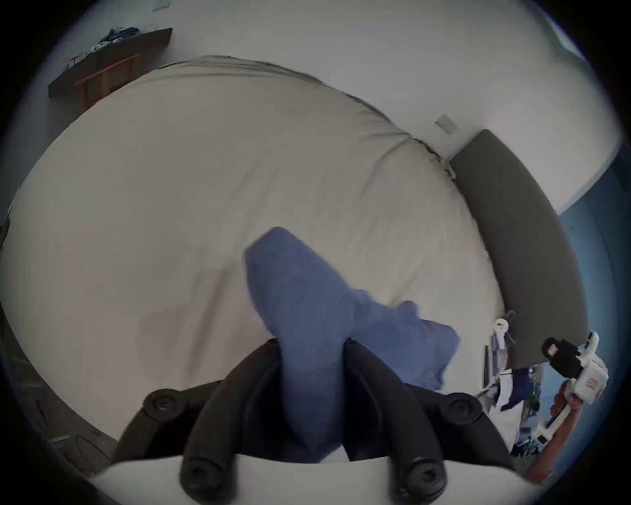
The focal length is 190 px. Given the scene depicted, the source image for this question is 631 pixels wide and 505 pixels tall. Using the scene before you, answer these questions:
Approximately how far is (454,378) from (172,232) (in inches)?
24.31

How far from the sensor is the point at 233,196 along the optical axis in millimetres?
260

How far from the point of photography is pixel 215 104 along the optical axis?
34.6 cm

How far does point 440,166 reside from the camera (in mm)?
1006

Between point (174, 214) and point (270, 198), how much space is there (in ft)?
0.494

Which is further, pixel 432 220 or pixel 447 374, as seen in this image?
pixel 432 220

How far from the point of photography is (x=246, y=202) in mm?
266

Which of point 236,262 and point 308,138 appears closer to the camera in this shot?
point 236,262

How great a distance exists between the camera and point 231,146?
11.93 inches

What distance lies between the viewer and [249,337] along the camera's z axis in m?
0.192

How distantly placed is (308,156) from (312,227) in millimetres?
191

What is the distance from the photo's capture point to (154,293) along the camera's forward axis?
16.2 cm

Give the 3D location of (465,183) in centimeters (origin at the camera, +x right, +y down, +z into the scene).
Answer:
(104.5, -48.7, 97.4)

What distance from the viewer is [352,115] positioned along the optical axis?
0.664 meters

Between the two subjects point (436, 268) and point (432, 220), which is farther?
point (432, 220)

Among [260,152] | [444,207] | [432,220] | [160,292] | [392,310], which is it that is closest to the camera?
[160,292]

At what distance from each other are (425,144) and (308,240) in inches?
54.05

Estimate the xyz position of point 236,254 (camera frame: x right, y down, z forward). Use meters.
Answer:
(-0.103, 0.002, 0.227)

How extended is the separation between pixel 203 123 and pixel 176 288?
0.366 meters

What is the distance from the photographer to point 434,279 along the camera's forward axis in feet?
1.272

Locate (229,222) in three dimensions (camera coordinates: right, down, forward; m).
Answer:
(-0.120, -0.042, 0.241)

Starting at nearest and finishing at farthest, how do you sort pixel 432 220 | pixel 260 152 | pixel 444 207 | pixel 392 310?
pixel 392 310
pixel 260 152
pixel 432 220
pixel 444 207

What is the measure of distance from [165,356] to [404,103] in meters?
1.482
